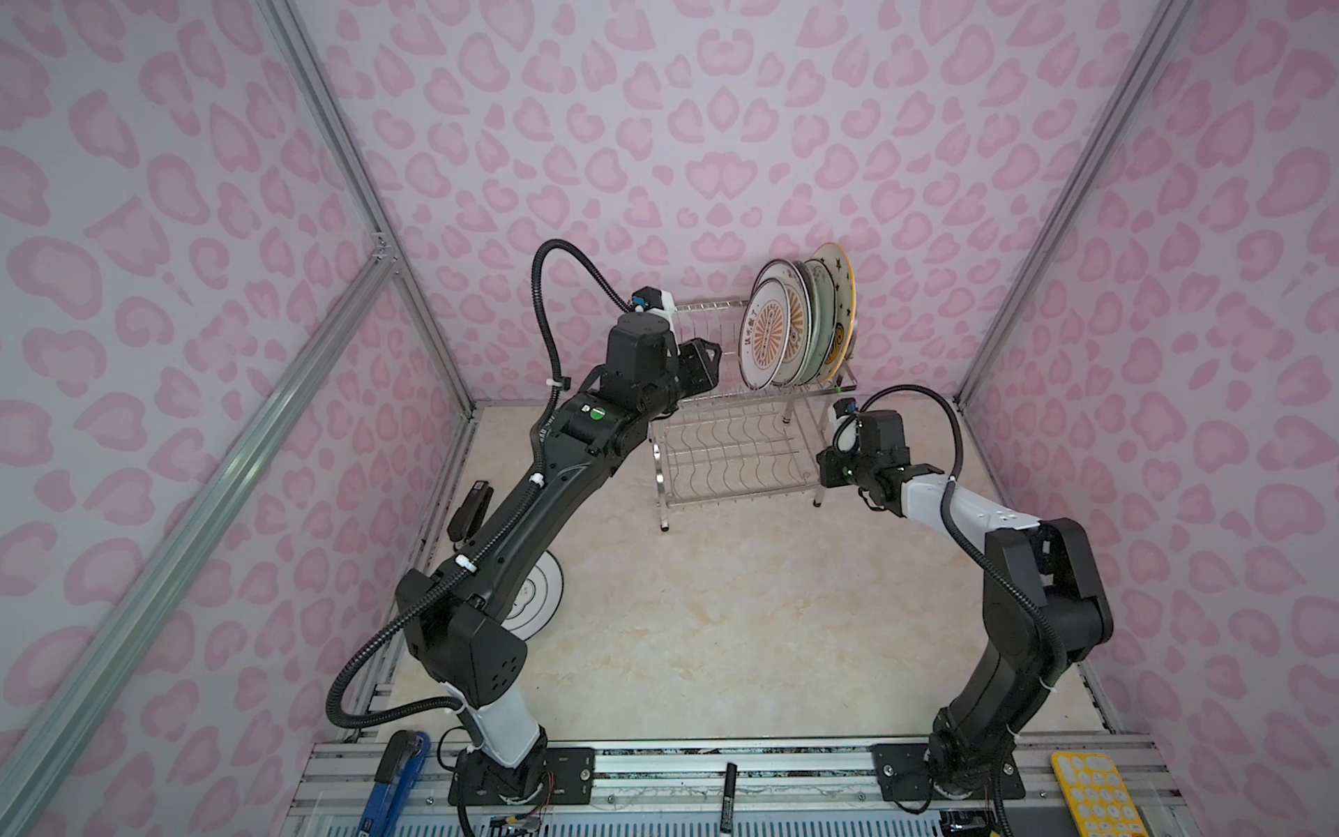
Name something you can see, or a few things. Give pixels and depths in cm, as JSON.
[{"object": "black stapler", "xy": [461, 528], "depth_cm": 95.4}]
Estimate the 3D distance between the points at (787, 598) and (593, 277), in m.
0.632
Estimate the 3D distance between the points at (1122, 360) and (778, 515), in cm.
61.2
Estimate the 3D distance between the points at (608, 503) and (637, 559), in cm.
13.3
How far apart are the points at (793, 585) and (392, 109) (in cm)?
101.2
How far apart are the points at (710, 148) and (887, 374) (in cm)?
64.2
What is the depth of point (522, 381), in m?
1.225
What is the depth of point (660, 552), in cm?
98.5
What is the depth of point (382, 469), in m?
0.968
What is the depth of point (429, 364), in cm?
112.5
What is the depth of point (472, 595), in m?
0.441
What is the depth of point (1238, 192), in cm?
65.1
